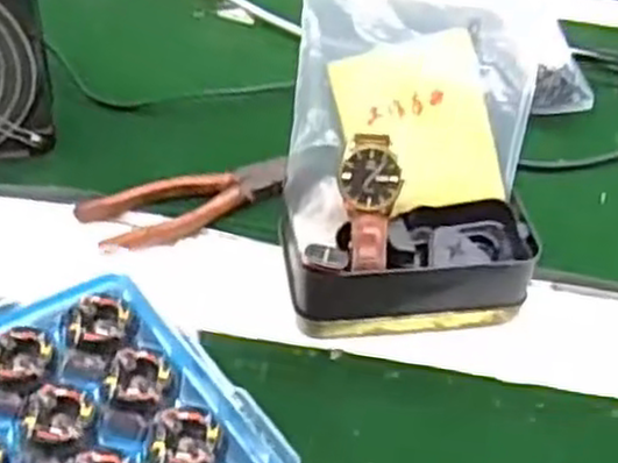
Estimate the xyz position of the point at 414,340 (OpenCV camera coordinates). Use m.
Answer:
(0.061, 0.063, 0.492)

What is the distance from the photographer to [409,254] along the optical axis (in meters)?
0.487

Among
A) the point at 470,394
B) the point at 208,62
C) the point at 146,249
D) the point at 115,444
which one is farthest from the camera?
the point at 208,62

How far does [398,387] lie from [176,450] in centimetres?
15.5

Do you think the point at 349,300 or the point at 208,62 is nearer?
the point at 349,300

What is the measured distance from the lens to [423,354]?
0.486 m

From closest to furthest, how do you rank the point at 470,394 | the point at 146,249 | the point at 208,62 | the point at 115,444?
the point at 115,444 → the point at 470,394 → the point at 146,249 → the point at 208,62

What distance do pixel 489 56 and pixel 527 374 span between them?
0.189 m

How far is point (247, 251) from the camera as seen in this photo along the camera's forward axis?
1.797ft

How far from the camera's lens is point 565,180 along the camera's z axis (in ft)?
2.032

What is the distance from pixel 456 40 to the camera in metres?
0.505

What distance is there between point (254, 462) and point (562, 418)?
191 mm

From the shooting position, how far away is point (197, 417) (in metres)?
0.368

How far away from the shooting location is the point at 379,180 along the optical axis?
49.1 cm

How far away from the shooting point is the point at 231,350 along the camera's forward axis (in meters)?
0.479

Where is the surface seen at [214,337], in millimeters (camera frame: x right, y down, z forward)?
(-53, 60, 481)

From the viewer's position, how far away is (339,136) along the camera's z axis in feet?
1.674

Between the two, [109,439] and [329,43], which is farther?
[329,43]

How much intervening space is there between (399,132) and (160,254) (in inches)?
6.42

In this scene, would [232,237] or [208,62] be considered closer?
[232,237]

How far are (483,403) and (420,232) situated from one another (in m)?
0.109

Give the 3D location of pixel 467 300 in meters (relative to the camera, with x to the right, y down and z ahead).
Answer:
(0.091, 0.040, 0.490)

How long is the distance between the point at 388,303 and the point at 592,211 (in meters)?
0.195
